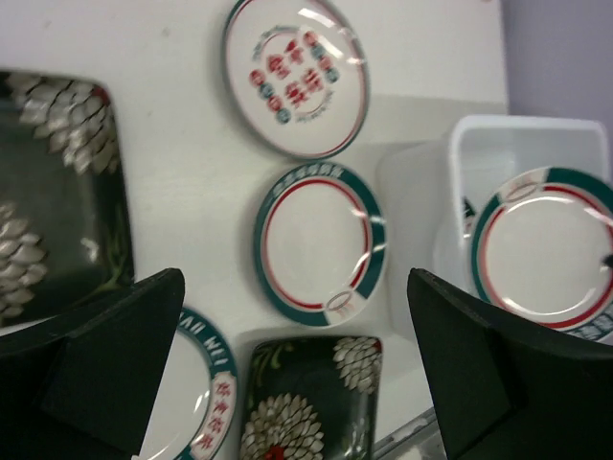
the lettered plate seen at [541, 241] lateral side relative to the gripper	right
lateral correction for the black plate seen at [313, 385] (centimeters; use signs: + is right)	+1
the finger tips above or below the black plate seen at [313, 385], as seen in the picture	above
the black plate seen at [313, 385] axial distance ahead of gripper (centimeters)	6
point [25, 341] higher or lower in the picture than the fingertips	lower
